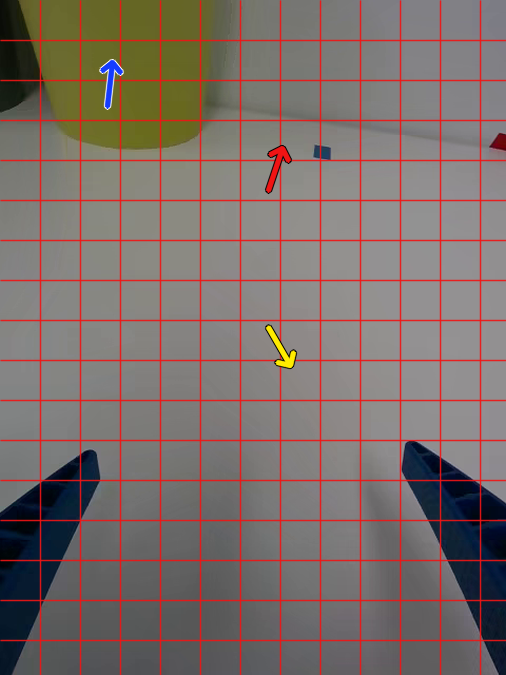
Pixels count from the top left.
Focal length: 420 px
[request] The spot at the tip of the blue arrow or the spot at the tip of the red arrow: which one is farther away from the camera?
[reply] The spot at the tip of the red arrow
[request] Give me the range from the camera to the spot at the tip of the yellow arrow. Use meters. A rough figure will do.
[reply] 0.23 m
